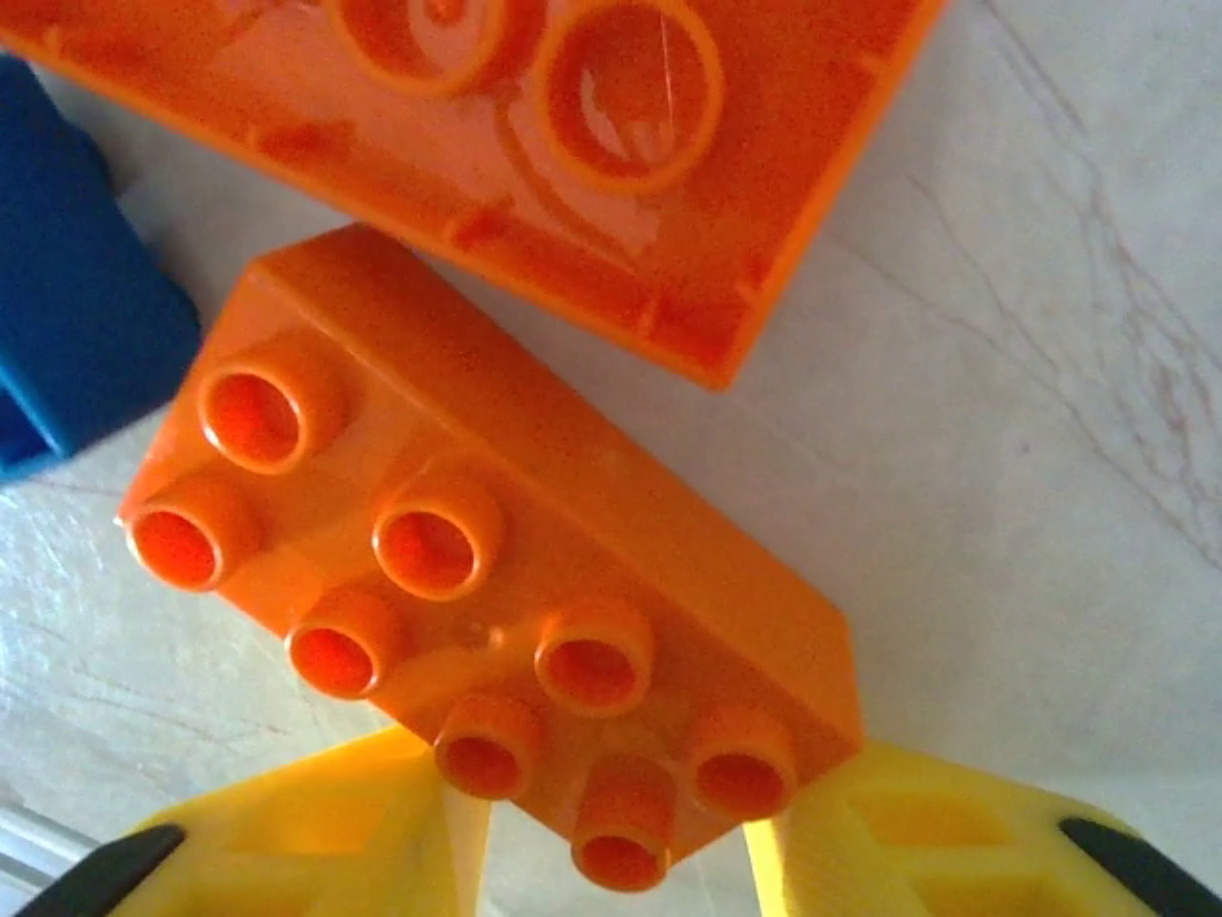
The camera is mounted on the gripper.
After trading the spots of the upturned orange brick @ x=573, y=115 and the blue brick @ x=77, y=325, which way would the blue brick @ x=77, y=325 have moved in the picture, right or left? Right
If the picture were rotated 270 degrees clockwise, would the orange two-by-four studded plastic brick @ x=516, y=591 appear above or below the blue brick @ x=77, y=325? Above
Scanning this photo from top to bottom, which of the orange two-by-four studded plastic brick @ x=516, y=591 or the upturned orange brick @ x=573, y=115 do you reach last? The orange two-by-four studded plastic brick
